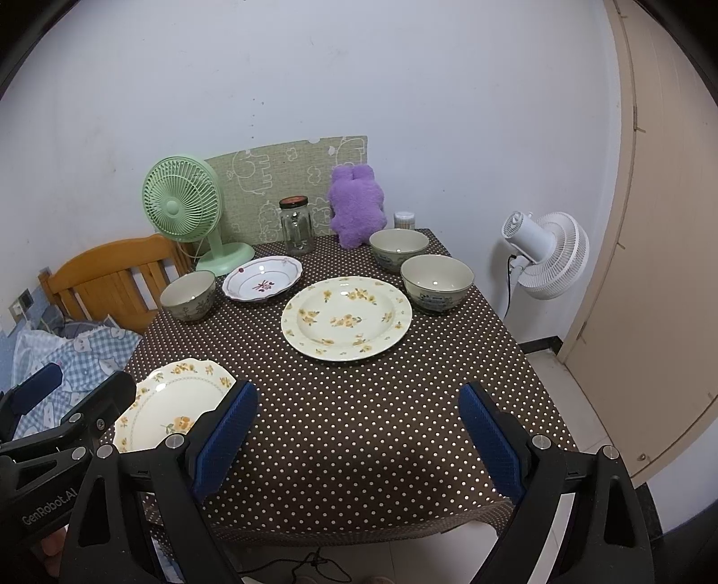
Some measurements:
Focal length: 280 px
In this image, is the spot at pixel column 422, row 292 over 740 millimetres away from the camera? no
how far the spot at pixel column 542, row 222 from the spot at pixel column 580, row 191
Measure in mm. 371 millimetres
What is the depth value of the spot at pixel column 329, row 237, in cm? 76.2 centimetres
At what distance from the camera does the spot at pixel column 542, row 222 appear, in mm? 668 millimetres
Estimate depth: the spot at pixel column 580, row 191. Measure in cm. 73.6 centimetres
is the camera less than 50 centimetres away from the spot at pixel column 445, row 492 yes
